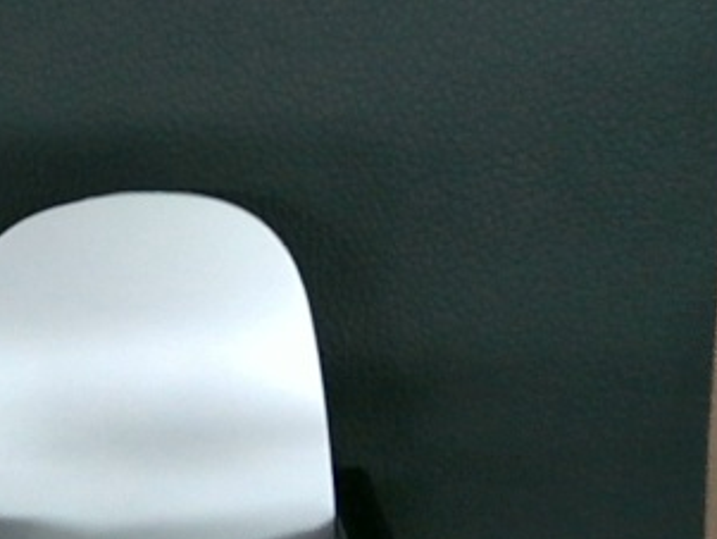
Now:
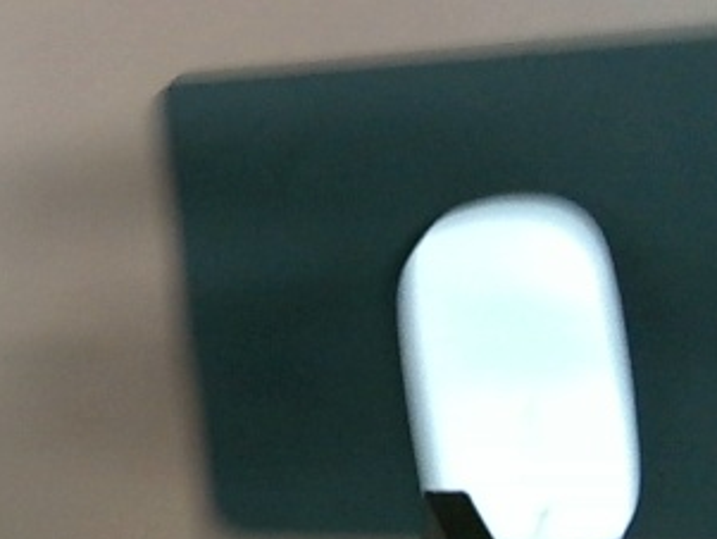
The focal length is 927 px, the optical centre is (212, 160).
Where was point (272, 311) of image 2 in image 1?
out of view
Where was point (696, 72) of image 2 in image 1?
out of view
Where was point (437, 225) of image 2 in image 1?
[5, 237]
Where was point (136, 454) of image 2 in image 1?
out of view
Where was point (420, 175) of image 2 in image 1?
out of view
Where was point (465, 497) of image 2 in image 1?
on the gripper
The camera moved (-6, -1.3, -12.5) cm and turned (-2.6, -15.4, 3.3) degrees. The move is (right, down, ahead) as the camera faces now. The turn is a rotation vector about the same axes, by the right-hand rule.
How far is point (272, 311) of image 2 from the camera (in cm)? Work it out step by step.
Match in image 1: out of view, so can't triangulate
Depth by eye ≈ 30.4 cm
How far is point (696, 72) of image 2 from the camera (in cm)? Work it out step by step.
Match in image 1: out of view, so can't triangulate
Depth by eye ≈ 26.1 cm
